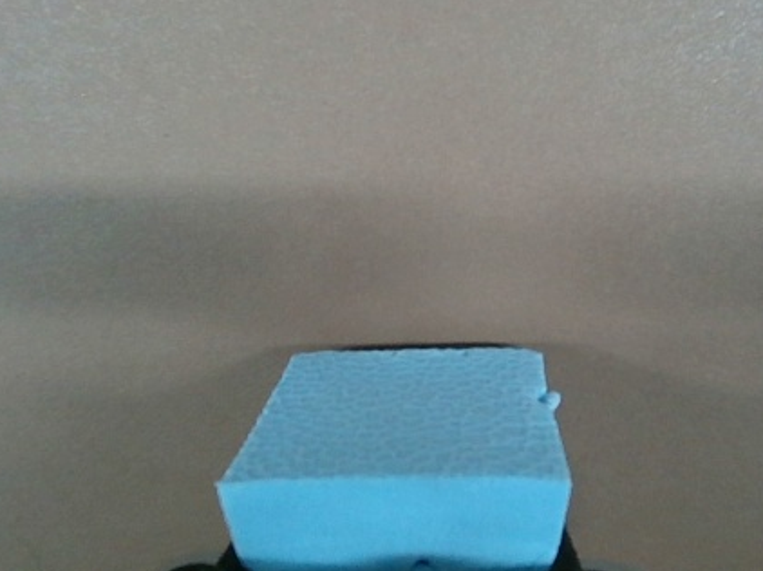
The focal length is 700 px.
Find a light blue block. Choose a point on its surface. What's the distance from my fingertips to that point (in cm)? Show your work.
Where the fingertips would meet: pixel (411, 550), depth: about 16.4 cm
Light blue block: pixel (396, 486), depth: about 11.4 cm
Forward = object depth - fingertip depth = 11.4 - 16.4 = -5.0 cm
Right of the fingertips: about 0.1 cm
Down from the fingertips: about -3.0 cm
Distance = sqrt(forward^2 + right^2 + down^2) = sqrt((-5.0)^2 + 0.1^2 + (-3.0)^2) = 5.8 cm
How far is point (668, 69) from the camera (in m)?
0.156
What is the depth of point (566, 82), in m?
0.157
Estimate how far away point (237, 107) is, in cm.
16.0
